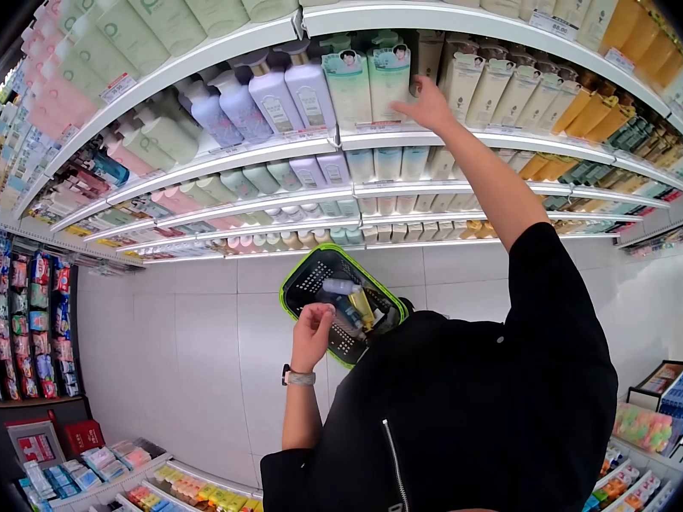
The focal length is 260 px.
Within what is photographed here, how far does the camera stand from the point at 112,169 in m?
0.57

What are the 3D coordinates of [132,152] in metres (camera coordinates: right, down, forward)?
(-0.548, -0.276, 0.486)

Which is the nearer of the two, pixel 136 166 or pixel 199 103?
pixel 199 103

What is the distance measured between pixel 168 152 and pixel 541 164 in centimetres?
109.3

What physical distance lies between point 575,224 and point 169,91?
74.20 inches

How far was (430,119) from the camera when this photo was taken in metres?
0.39

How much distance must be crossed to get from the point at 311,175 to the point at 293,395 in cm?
59.2

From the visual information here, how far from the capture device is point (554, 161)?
22.94 inches

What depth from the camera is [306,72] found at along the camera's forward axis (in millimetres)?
390

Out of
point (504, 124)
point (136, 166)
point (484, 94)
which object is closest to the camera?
point (484, 94)

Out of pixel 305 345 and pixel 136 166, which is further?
pixel 136 166

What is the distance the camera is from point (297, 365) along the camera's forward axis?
18.20 inches

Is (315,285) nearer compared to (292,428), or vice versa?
(292,428)

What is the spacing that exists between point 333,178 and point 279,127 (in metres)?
0.29

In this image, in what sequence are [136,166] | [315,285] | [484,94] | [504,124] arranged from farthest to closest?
[315,285] > [136,166] > [504,124] > [484,94]

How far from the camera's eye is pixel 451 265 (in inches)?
52.68

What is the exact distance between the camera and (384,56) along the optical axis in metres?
0.35

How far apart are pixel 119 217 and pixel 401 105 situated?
1.20 m

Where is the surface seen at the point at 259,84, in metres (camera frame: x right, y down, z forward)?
(-0.155, -0.328, 0.404)

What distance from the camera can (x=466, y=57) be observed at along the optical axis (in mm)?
322

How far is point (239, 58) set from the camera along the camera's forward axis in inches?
13.93

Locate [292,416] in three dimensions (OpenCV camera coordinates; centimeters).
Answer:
(-9.5, 30.7, 43.0)

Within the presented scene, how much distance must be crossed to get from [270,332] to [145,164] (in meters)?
1.33
